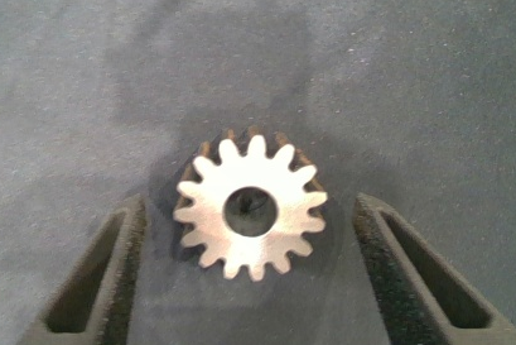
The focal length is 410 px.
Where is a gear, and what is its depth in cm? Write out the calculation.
Position in the image: (246, 172)
Edge pixels: (245, 264), (257, 134)
Size in the image = √((257 − 245)² + (264 − 134)²) = 131 px
Real size ≈ 3.7 cm
Depth = focal length × real size ÷ size in the image = 410 × 3.7 ÷ 131 = 11.6 cm
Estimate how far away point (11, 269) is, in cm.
14.9
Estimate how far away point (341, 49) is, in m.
0.118
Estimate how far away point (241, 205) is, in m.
0.124
